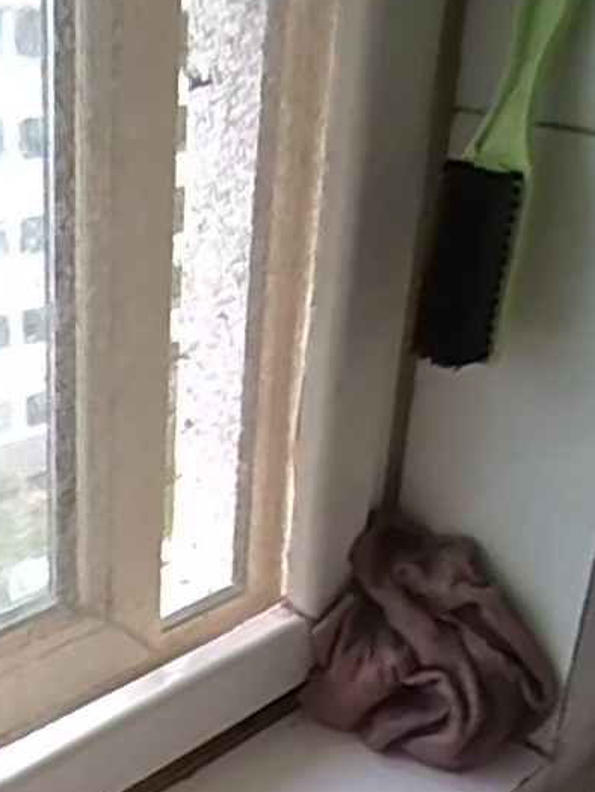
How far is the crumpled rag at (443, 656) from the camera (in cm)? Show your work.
Endpoints: (329, 609), (553, 712)
Real span ≈ 13.1 cm
Span in pixels = √((553 − 329)² + (712 − 609)²) = 247 px
Focal length ≈ 1060 px
Distance = focal length × real span ÷ span in pixels = 1060 × 13.1 ÷ 247 = 56.2 cm
